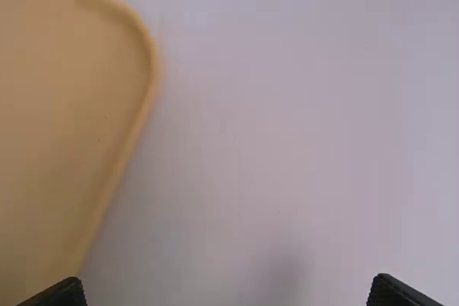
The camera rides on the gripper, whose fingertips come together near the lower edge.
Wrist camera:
fingertip approach offset of the wooden tray at x=46, y=152: 38 millimetres
the wooden tray at x=46, y=152 lateral offset from jaws: left: 70 millimetres
